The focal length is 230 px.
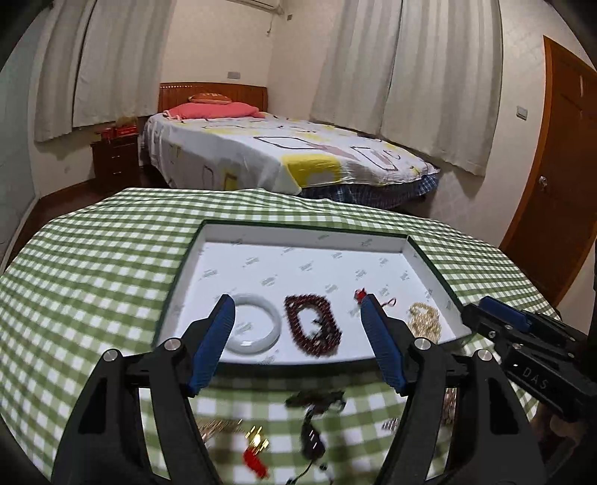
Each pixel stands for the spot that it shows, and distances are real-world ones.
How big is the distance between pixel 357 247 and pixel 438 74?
1659 mm

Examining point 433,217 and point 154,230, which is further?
point 433,217

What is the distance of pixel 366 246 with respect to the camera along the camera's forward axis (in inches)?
14.02

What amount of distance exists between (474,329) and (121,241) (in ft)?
1.462

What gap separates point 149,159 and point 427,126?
8.091 feet

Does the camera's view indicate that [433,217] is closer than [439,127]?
No

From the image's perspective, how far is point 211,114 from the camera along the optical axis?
5.469 ft

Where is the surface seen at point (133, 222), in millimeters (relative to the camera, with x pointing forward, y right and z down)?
(329, -293, -33)

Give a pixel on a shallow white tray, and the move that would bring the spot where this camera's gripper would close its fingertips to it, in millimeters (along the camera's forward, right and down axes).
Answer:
(299, 230), offset (199, 0, -50)

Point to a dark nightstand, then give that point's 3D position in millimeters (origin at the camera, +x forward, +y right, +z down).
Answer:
[116,159], at (1392, -1545, -691)

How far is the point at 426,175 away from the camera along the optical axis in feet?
4.315

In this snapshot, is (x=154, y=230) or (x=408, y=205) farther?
(x=408, y=205)

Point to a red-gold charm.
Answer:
[256,448]

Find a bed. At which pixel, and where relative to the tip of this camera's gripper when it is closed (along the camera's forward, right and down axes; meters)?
(284, 153), offset (0.454, -0.040, -0.268)

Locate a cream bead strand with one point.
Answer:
(425, 321)

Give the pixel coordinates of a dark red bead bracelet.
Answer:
(313, 328)

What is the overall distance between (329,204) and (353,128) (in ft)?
5.024

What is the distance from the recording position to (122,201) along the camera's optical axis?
0.402 metres

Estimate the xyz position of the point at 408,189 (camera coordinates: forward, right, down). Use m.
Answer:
(1.190, 0.624, -0.293)

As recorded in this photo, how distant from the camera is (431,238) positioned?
440 millimetres

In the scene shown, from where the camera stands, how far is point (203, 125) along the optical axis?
1146 mm

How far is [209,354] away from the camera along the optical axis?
7.8cm

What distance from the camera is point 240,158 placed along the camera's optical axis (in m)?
0.636
